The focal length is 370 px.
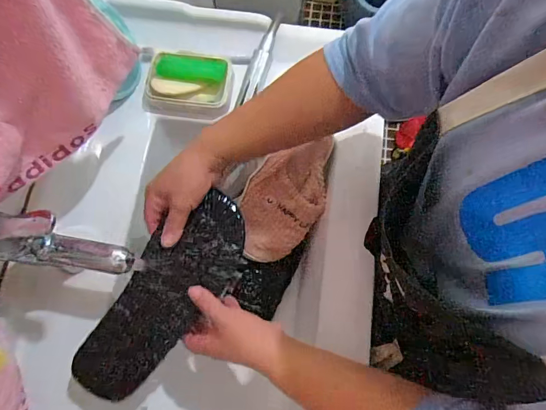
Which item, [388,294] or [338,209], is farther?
[338,209]

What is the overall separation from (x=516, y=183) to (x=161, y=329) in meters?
0.389

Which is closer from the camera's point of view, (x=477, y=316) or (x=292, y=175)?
(x=477, y=316)

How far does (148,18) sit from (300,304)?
0.503 meters

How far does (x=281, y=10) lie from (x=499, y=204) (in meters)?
1.495

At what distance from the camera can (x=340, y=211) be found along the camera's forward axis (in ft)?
1.826

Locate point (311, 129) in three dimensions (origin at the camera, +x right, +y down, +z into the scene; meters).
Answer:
(0.044, -0.085, 0.422)

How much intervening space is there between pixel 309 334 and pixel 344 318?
2.37 inches

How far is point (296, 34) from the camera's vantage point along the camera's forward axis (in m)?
0.576

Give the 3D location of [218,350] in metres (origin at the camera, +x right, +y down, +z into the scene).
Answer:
(-0.058, 0.155, 0.398)

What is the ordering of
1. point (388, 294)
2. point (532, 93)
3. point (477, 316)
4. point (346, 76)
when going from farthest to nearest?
point (388, 294) → point (346, 76) → point (477, 316) → point (532, 93)

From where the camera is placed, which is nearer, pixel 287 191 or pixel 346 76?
pixel 346 76

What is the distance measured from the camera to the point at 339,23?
1.646 meters

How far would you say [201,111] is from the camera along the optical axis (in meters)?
0.565

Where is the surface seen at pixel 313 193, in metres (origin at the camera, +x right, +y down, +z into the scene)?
(0.060, -0.017, 0.558)

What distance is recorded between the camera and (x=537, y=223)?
0.209 m

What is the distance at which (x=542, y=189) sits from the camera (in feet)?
0.671

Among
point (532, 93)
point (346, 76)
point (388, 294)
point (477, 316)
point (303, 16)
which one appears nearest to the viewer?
point (532, 93)

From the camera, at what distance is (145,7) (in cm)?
57.0

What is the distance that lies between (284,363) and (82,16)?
0.389 metres

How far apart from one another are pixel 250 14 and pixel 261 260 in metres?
0.378

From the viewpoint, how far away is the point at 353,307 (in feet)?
1.875

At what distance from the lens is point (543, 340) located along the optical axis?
0.660ft
